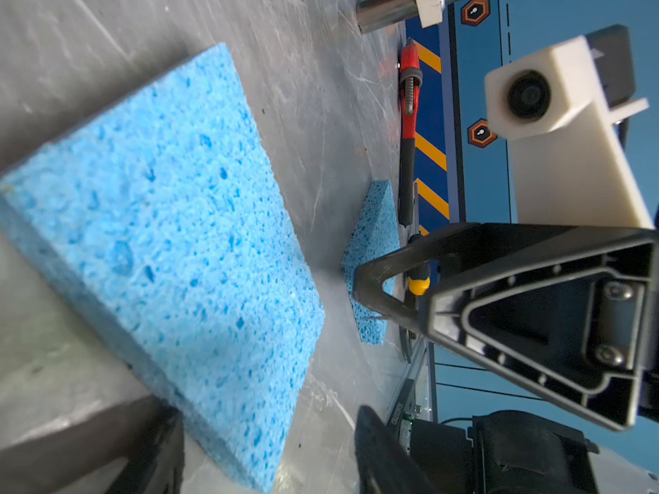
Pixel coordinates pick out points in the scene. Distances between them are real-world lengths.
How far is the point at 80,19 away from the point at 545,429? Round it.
41 centimetres.
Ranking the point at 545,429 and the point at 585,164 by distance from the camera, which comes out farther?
The point at 545,429.
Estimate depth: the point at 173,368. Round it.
8 centimetres.
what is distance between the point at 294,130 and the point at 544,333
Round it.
14 centimetres.
